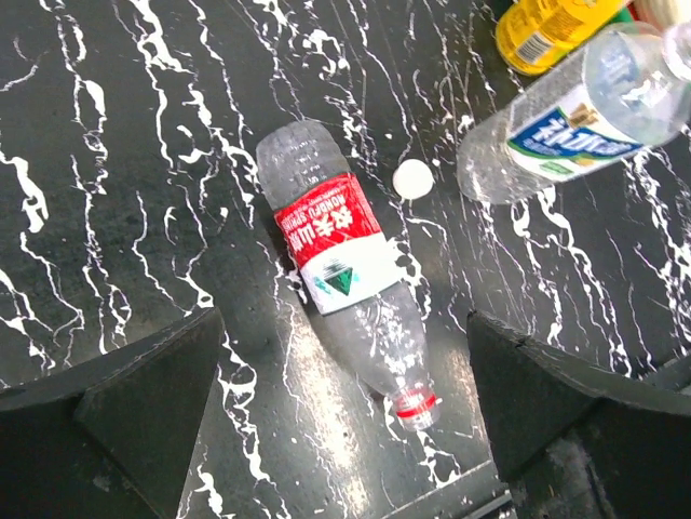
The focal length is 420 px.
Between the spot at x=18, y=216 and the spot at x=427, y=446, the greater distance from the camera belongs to the spot at x=427, y=446.
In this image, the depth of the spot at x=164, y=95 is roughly 31.5 cm.
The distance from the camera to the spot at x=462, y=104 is 39.3 cm.
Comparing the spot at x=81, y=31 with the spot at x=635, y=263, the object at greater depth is the spot at x=635, y=263.
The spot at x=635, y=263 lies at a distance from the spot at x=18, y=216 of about 53.8 cm.
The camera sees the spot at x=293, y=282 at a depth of 32.3 cm.
